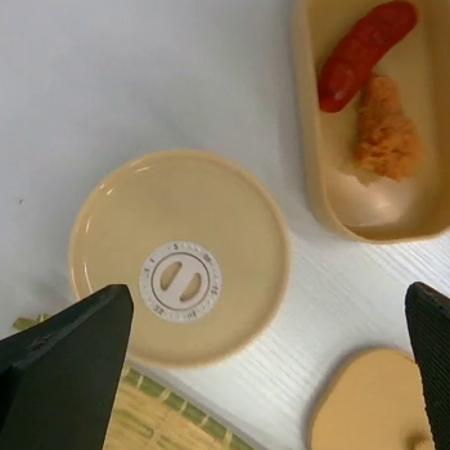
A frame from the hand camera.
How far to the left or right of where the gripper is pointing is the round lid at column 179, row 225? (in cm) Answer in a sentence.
Measured sideways from the fingers, the position of the round lid at column 179, row 225 is 4.4 cm left.

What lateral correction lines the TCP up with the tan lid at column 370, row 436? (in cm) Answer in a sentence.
The side-to-side move that centers the gripper on the tan lid at column 370, row 436 is 7.4 cm right.

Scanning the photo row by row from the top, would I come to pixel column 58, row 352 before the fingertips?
No.

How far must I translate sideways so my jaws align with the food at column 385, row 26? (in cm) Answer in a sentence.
Centering the tool tip on the food at column 385, row 26 calls for a sideways translation of 7.6 cm right.

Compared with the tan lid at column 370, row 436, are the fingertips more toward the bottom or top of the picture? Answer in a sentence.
The fingertips are nearer the top of the picture than the tan lid at column 370, row 436.

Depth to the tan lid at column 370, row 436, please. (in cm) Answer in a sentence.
Seen from the camera, the tan lid at column 370, row 436 lies at a depth of 34.3 cm.

